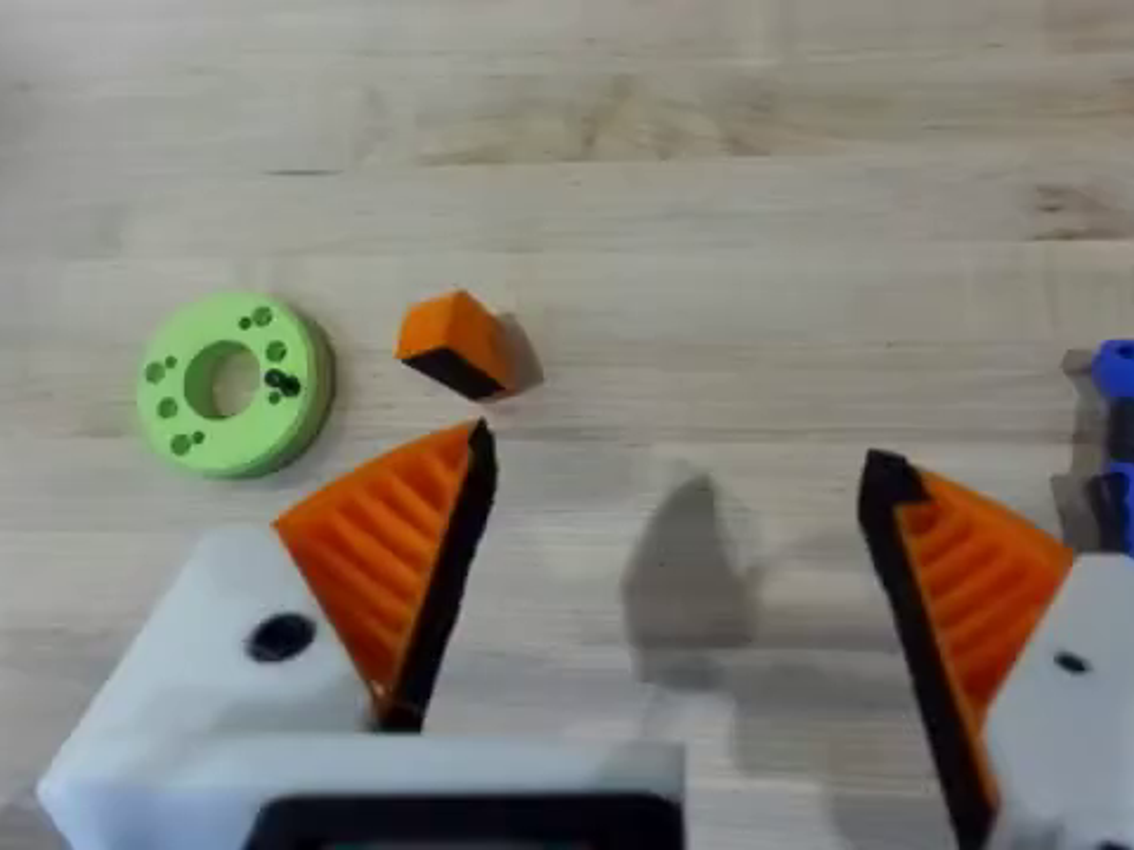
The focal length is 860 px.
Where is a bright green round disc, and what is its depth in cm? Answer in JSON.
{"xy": [244, 445], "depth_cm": 39.2}
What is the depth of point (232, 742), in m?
0.119
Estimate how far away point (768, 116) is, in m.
0.410
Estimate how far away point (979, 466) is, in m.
0.370
